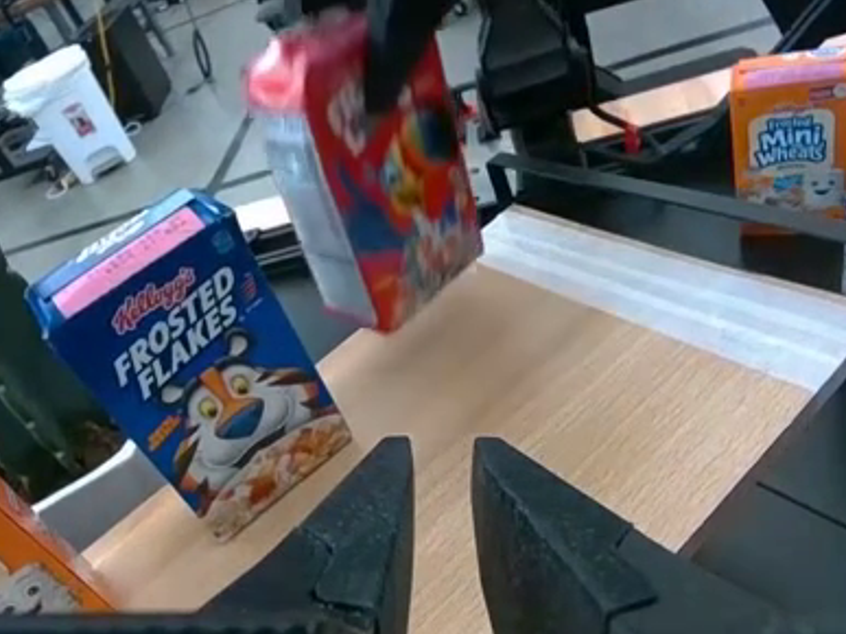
[request] what sideways direction should the blue cereal box at (165, 324) move in to be centred in the image horizontally?
[reply] right
[request] The orange box at (796, 88) is fixed in place; which horizontal direction should the blue cereal box at (165, 324) be shifted to reach it?
[reply] right
[request] Would the robot find the blue cereal box at (165, 324) too wide for its fingers, which open to 16 centimeters? Reply YES or NO.
[reply] NO
